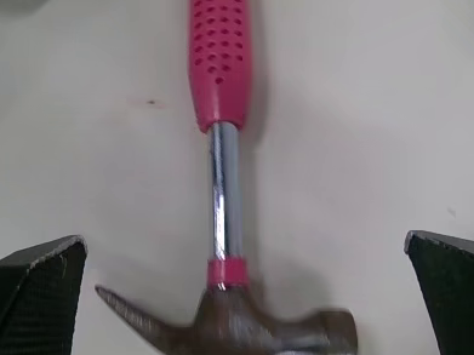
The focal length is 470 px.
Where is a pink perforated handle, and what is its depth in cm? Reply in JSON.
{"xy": [221, 44], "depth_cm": 15.1}
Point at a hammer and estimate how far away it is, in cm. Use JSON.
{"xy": [232, 341], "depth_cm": 13.0}
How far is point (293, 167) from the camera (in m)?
0.148
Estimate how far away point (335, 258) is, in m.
0.140
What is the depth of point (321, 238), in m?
0.142
